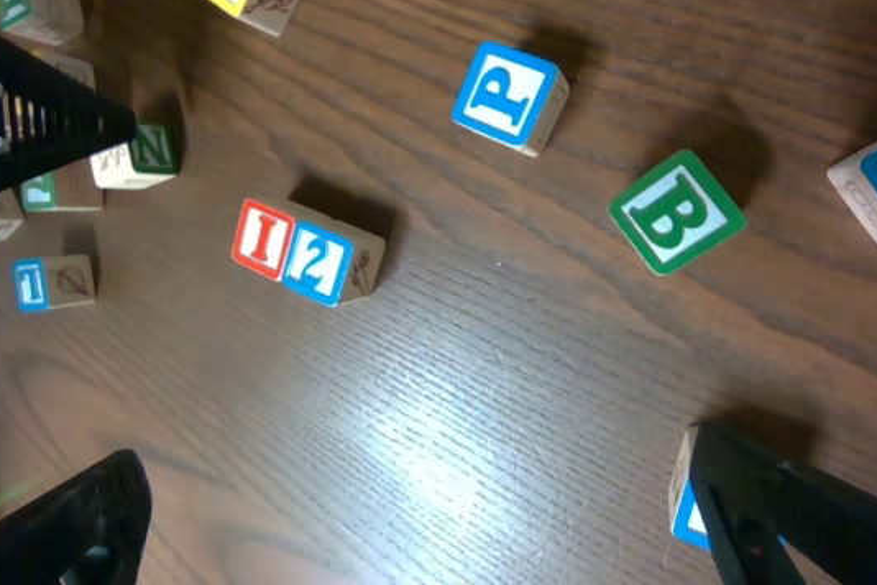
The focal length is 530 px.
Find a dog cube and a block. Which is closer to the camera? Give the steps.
Dog cube: at (53, 278), depth ≈ 31.2 cm
Block: at (513, 97), depth ≈ 18.3 cm
Comparison: 18.3 < 31.2
Closer to the camera: block
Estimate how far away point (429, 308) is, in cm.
23.8
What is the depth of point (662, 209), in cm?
16.7
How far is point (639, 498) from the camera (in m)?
0.209
